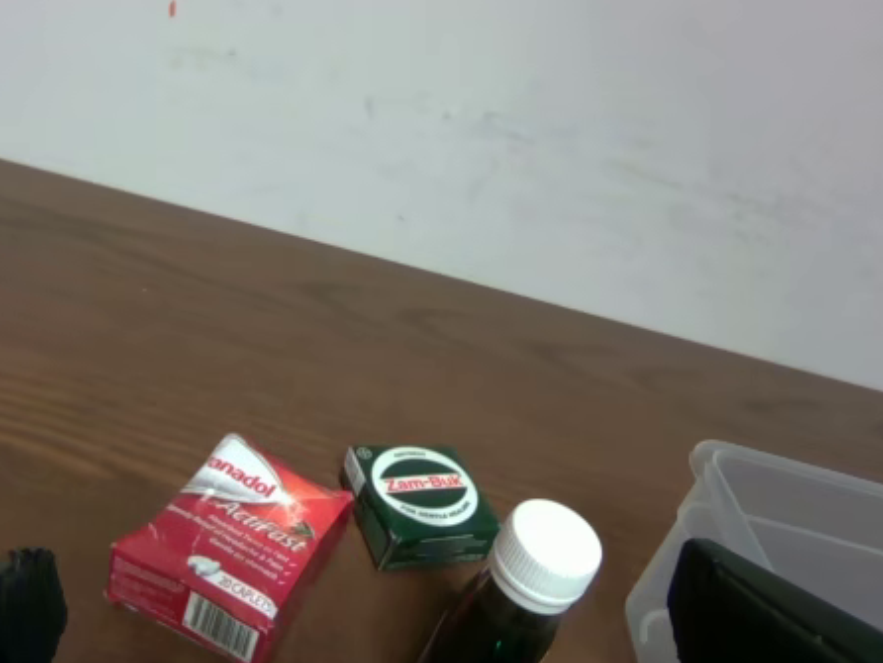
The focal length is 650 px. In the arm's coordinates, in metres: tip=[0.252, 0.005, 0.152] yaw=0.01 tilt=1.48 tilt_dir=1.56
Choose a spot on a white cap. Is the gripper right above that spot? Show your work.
White cap: at (549, 553)
Going straight down, the gripper lands: below the image
Error right in the image ≈ 0.076 m
Error up in the image ≈ 0.067 m
Image right, in the arm's axes = (cos(yaw), sin(yaw)) = (cos(0.01), sin(0.01)) = (1.000, 0.010)
Image up, in the arm's axes = (-sin(yaw), cos(yaw)) = (-0.010, 1.000)
Move = error right · image right + error up · image up = 0.076 · (1.000, 0.010) + 0.067 · (-0.010, 1.000) = (0.075, 0.068) m
New position = tip + move = (0.252, 0.005) + (0.075, 0.068) = (0.327, 0.073) m
Length of the move = √(0.075² + 0.068²) = 0.101 m
Lined up (within 0.02 m)? 0.101 ≥ 0.02, so no
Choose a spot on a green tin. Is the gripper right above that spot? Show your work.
Green tin: at (418, 501)
Going straight down, the gripper lands: below the image
Error right in the image ≈ 0.074 m
Error up in the image ≈ 0.174 m
Image right, in the arm's axes = (cos(yaw), sin(yaw)) = (cos(0.01), sin(0.01)) = (1.000, 0.010)
Image up, in the arm's axes = (-sin(yaw), cos(yaw)) = (-0.010, 1.000)
Move = error right · image right + error up · image up = 0.074 · (1.000, 0.010) + 0.174 · (-0.010, 1.000) = (0.072, 0.175) m
New position = tip + move = (0.252, 0.005) + (0.072, 0.175) = (0.324, 0.180) m
Length of the move = √(0.072² + 0.175²) = 0.189 m
Lined up (within 0.02 m)? 0.189 ≥ 0.02, so no
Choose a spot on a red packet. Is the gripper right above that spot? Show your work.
Red packet: at (232, 553)
Going straight down, the gripper lands: below the image
Error right in the image ≈ -0.014 m
Error up in the image ≈ 0.113 m
Image right, in the arm's axes = (cos(yaw), sin(yaw)) = (cos(0.01), sin(0.01)) = (1.000, 0.010)
Image up, in the arm's axes = (-sin(yaw), cos(yaw)) = (-0.010, 1.000)
Move = error right · image right + error up · image up = -0.014 · (1.000, 0.010) + 0.113 · (-0.010, 1.000) = (-0.015, 0.113) m
New position = tip + move = (0.252, 0.005) + (-0.015, 0.113) = (0.237, 0.118) m
Length of the move = √((-0.015)² + 0.113²) = 0.114 m
Lined up (within 0.02 m)? 0.114 ≥ 0.02, so no
